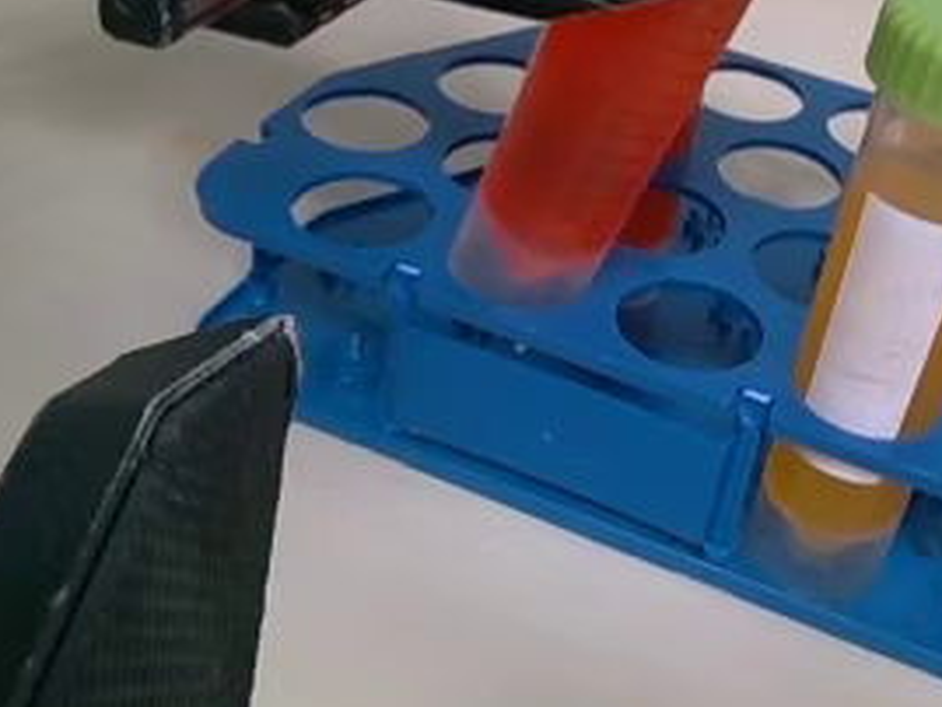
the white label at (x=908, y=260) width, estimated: 0.6 in
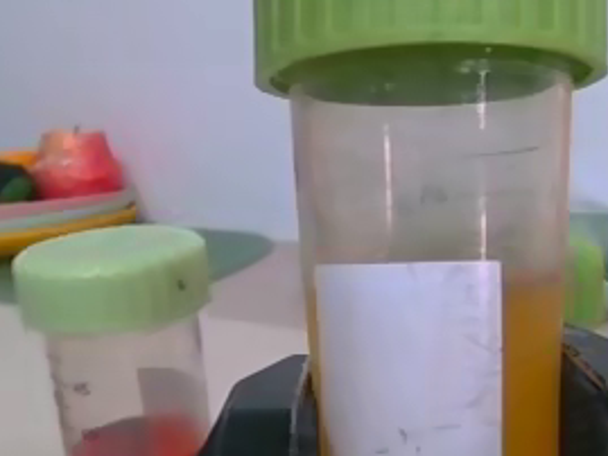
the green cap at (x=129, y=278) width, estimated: 1.3 in
